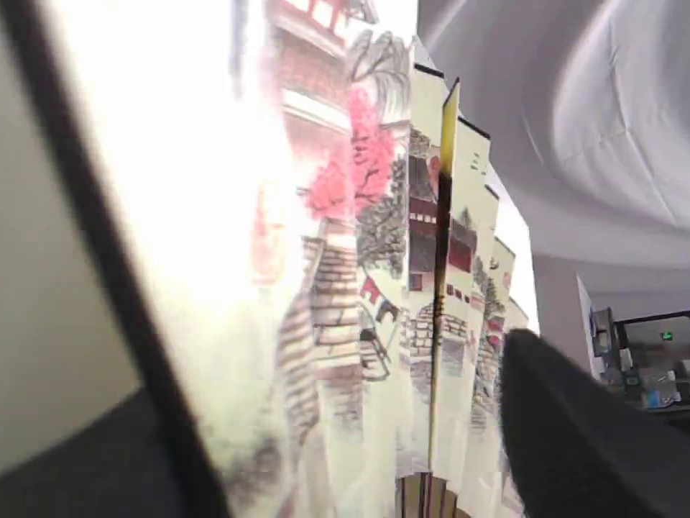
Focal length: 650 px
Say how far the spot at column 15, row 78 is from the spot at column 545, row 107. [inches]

Close to 70.4 in.

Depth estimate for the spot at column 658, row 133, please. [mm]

The depth is 1961 mm.

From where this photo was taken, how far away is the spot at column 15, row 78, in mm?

167 mm.

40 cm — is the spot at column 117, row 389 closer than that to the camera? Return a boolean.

true

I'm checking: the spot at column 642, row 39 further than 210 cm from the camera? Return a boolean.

false

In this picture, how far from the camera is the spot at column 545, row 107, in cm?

It's about 178.9 cm away.

